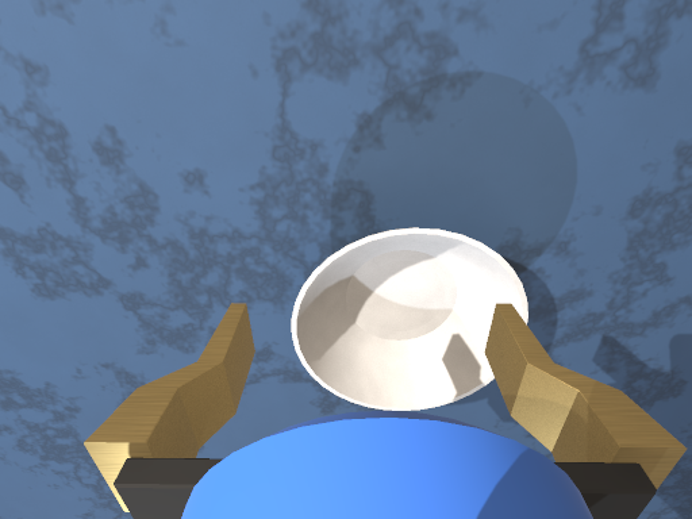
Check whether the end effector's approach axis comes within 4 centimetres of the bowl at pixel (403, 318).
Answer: nope
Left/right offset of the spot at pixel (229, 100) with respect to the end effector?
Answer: 6.9 centimetres left
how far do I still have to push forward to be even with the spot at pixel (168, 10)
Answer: 11.0 centimetres
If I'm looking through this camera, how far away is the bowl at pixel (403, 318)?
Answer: 25.4 centimetres
